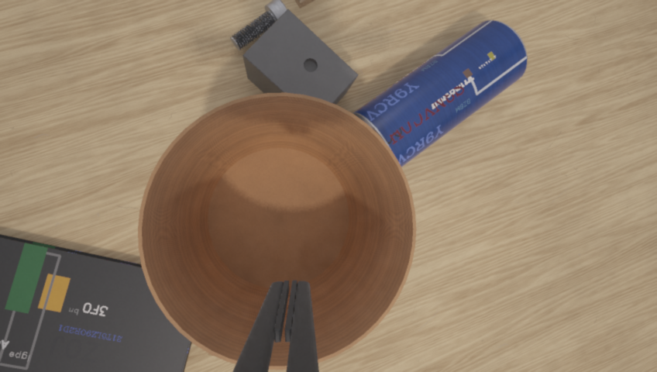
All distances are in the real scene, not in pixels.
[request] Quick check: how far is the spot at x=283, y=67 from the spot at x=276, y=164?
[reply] 0.074 meters
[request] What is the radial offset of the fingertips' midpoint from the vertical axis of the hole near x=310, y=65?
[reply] 0.121 meters
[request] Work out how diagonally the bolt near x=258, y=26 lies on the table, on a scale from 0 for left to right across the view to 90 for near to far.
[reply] 39°
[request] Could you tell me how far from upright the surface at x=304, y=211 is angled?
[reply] 90°
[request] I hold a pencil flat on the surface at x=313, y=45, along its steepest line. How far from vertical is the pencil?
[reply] 90°
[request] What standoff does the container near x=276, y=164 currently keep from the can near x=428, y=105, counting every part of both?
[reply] 0.020 meters
